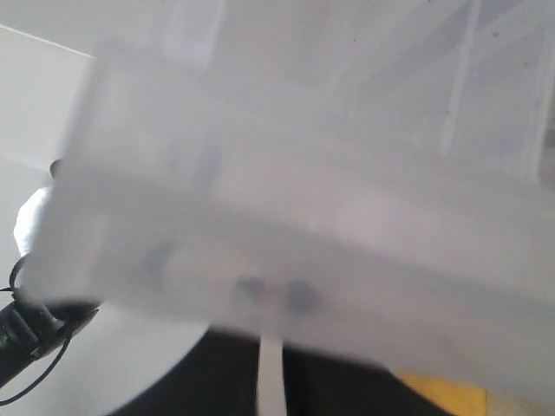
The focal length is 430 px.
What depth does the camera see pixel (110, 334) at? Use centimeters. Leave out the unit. 78.7
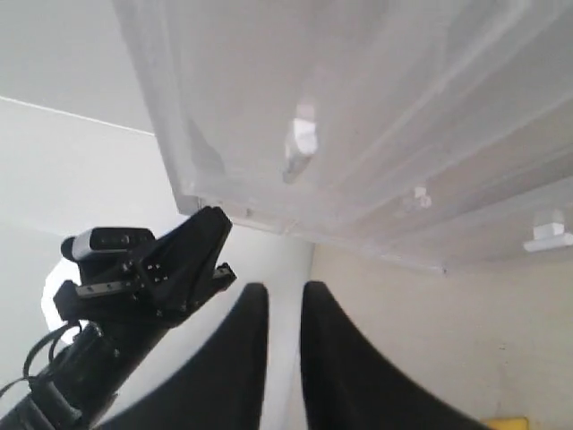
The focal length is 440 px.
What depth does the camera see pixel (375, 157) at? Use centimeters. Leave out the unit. 21.2
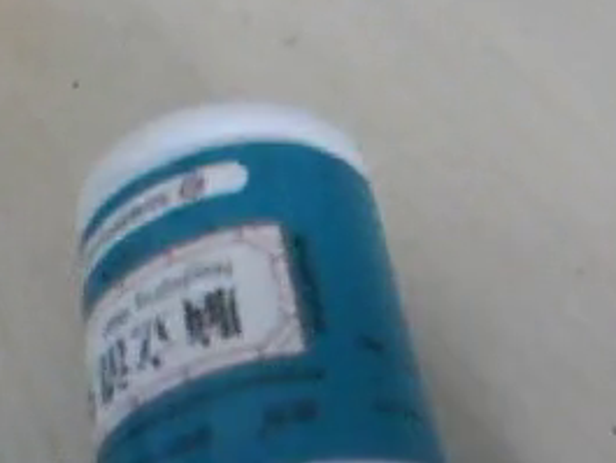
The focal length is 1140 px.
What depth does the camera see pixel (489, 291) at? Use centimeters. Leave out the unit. 15.8
